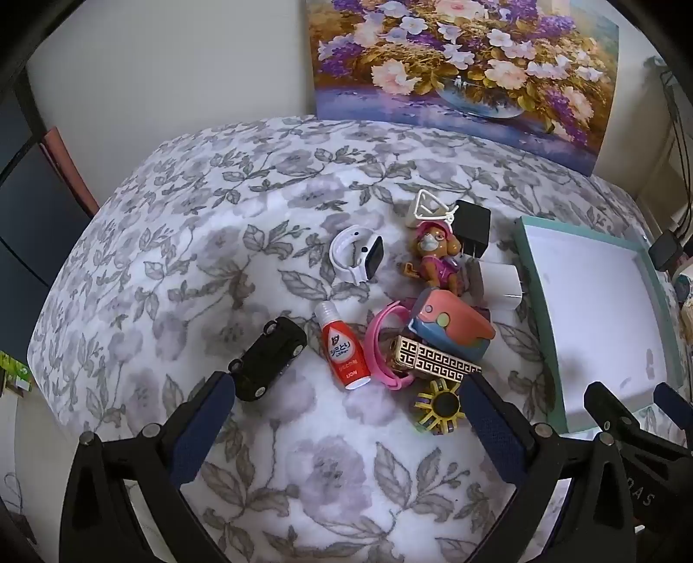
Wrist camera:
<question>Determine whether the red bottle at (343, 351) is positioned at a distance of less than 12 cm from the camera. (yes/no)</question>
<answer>no</answer>
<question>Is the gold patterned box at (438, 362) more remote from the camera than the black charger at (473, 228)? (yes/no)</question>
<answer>no</answer>
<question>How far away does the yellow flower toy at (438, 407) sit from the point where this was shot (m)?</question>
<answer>0.152 m</answer>
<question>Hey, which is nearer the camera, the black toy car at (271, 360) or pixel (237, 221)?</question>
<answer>the black toy car at (271, 360)</answer>
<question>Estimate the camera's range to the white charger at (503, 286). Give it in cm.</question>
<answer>20.6 cm</answer>
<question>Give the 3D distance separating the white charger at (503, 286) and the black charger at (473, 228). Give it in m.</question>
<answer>0.070 m</answer>
